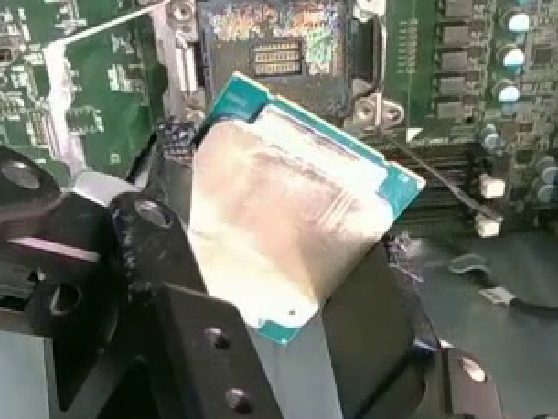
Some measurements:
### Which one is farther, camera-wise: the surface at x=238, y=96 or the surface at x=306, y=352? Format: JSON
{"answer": "surface at x=306, y=352"}

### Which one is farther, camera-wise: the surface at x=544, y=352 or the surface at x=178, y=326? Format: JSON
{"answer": "surface at x=544, y=352"}

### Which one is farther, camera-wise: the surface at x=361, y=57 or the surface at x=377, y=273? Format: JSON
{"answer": "surface at x=361, y=57"}

